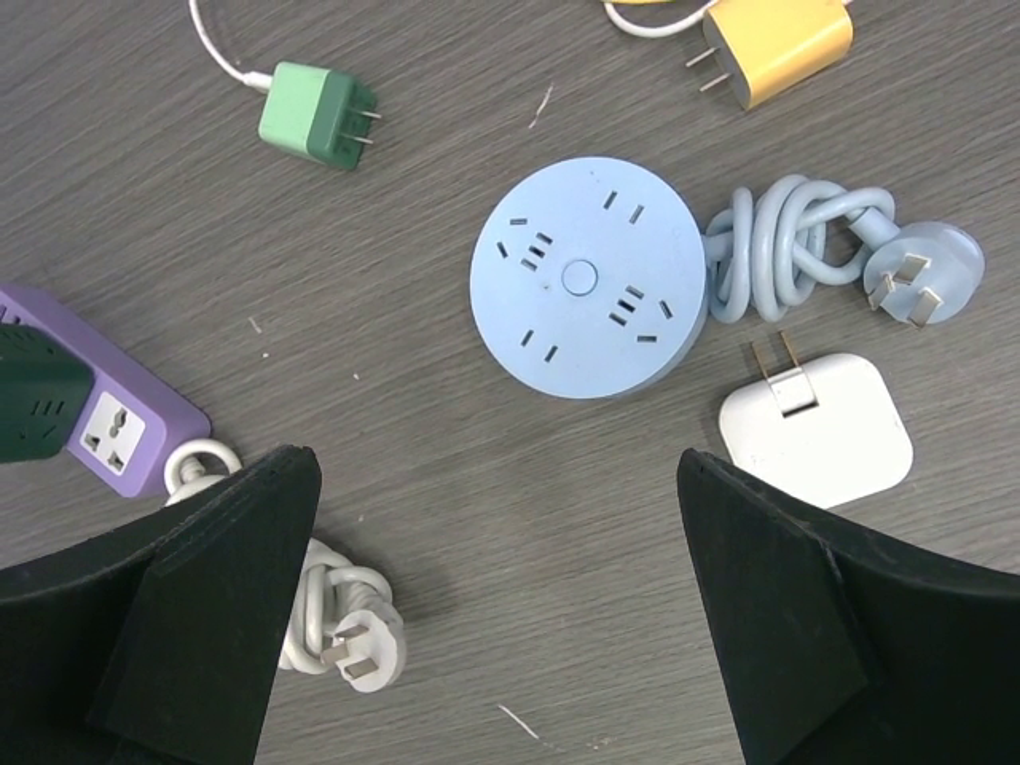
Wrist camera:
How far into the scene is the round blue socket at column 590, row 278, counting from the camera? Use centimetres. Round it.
25 centimetres
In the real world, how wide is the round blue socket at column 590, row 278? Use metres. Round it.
0.10 metres
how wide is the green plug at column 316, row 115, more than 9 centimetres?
no
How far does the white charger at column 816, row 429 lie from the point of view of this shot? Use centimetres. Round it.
25 centimetres
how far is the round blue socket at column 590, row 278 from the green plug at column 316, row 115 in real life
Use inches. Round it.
6 inches
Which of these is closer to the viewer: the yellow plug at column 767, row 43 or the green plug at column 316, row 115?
the yellow plug
